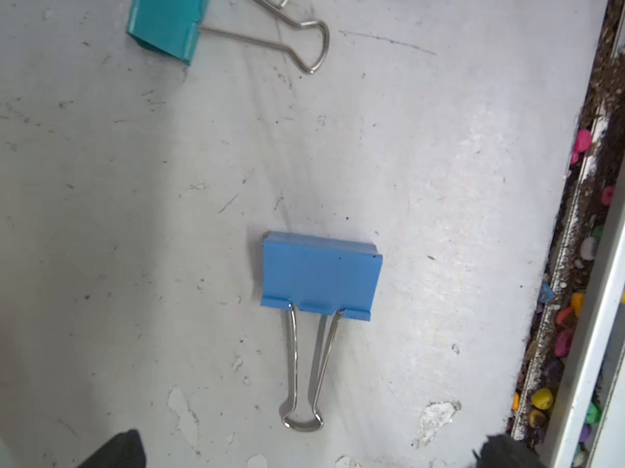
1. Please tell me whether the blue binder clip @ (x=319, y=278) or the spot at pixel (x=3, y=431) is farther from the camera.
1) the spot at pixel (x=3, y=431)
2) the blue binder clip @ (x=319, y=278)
1) the spot at pixel (x=3, y=431)
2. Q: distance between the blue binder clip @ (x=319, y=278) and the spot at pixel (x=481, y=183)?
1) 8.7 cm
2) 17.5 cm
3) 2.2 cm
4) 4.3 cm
1) 8.7 cm
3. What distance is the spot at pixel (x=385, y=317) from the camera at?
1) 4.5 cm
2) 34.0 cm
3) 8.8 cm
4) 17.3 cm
4) 17.3 cm
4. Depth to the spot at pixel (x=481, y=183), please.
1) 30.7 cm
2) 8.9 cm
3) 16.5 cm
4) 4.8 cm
3) 16.5 cm
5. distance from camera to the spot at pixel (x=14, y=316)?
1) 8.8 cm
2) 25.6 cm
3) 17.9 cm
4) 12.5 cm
3) 17.9 cm
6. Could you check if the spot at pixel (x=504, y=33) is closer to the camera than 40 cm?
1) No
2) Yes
2) Yes
